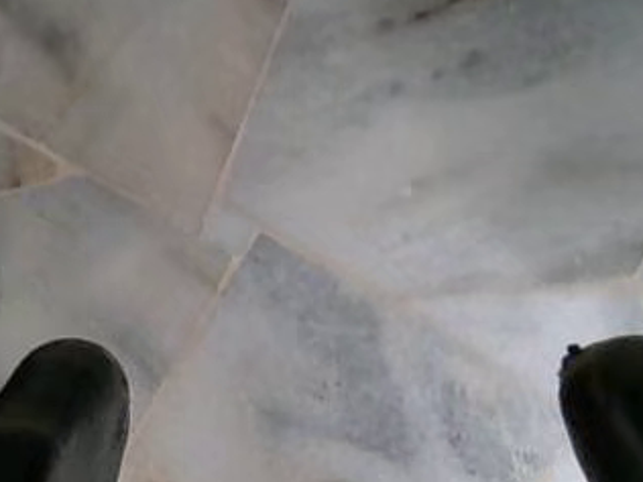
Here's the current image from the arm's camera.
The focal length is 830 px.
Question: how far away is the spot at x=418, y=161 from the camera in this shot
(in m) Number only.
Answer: 0.642

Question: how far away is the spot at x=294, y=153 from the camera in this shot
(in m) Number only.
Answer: 0.646

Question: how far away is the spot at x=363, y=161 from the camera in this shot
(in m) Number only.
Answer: 0.644

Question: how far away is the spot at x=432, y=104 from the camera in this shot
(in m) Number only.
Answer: 0.648

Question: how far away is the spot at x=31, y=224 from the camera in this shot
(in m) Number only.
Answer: 0.645

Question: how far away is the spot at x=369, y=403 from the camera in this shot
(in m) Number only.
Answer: 0.617

